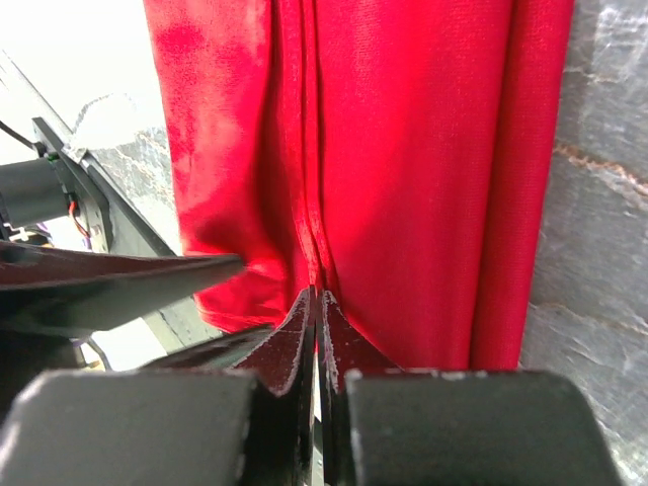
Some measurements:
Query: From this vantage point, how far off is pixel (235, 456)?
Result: 3.1 cm.
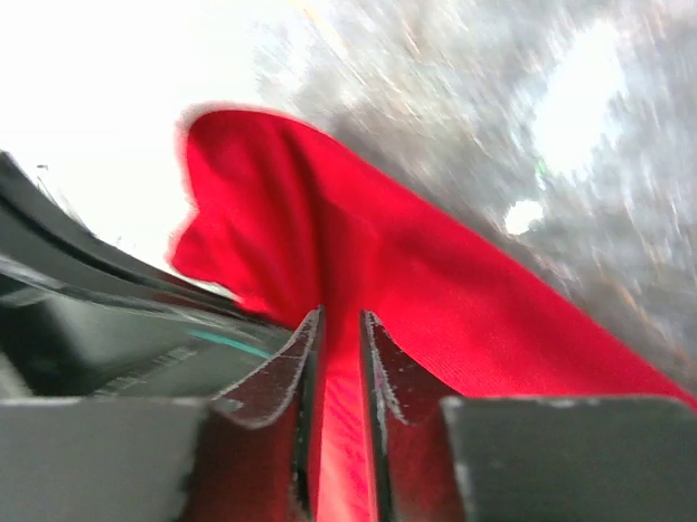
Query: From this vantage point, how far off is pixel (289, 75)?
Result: 18.9 cm.
